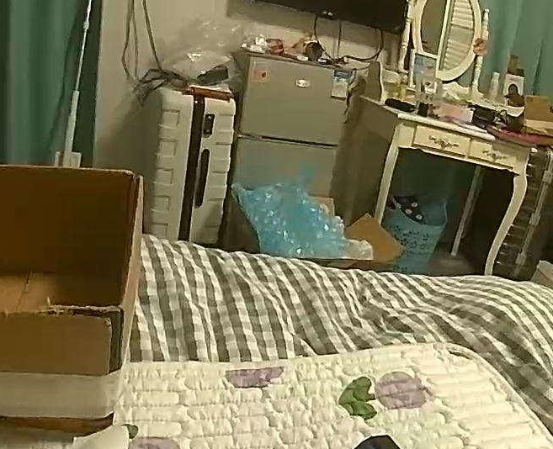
Query: What is the Euclidean distance between the spot at (431, 439) and the spot at (58, 326)? Answer in feet.
Result: 0.8 feet
Query: Estimate the distance from the camera to the spot at (424, 233). Answer in feet.
Result: 6.8 feet
Query: Could you estimate how far the spot at (443, 348) is from the camera? Answer in feet.
Result: 1.4 feet
Query: Check which of the spot at (324, 251) and the spot at (483, 61) is farther from the camera.
Result: the spot at (483, 61)
Query: Please tell me whether the spot at (414, 34) or the spot at (431, 439) is farther from the camera.
Result: the spot at (414, 34)
Query: Distance, the spot at (424, 233) to the spot at (483, 61)? Answer in feet.
Result: 3.0 feet
Query: How far would I have to move to get from the spot at (324, 251) to the spot at (414, 34) in a straight line? Answer in feet.
Result: 4.0 feet
Query: distance camera the spot at (58, 326)
Answer in feet.
Result: 0.8 feet
